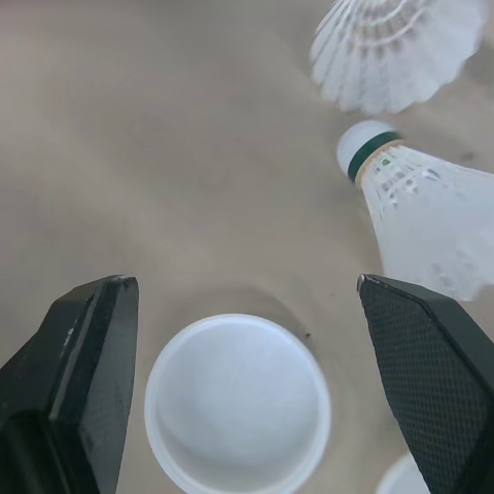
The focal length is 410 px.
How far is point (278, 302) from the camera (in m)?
0.171
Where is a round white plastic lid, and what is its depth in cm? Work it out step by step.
Location: (239, 402)
Opposite edges: (145, 403), (329, 403)
Size in the image = 329 − 145 = 184 px
Physical size ≈ 7.1 cm
Depth = focal length × physical size / size in the image = 410 × 7.1 / 184 = 15.8 cm
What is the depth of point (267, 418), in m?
0.154
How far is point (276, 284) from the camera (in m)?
0.174
